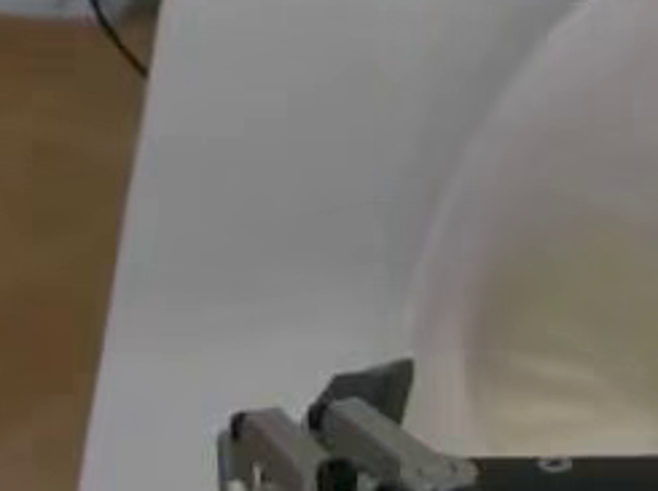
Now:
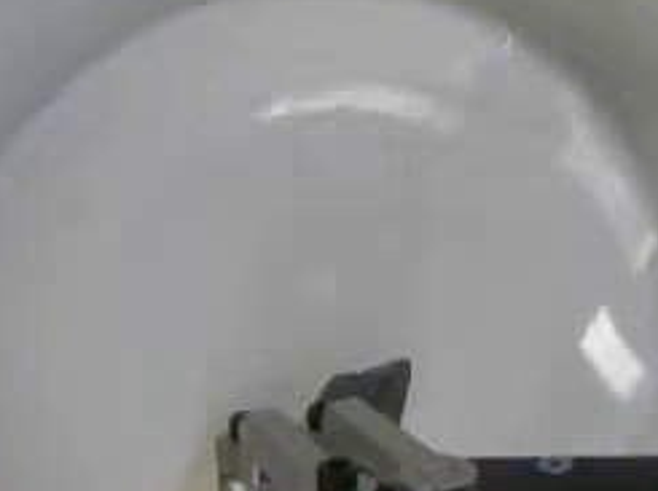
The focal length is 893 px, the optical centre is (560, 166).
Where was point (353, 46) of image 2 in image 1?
out of view
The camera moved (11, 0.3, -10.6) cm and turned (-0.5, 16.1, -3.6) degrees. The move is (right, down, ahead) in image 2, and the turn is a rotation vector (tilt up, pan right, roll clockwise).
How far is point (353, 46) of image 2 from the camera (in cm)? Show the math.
Match in image 1: out of view, so can't triangulate
Depth ~ 38.8 cm
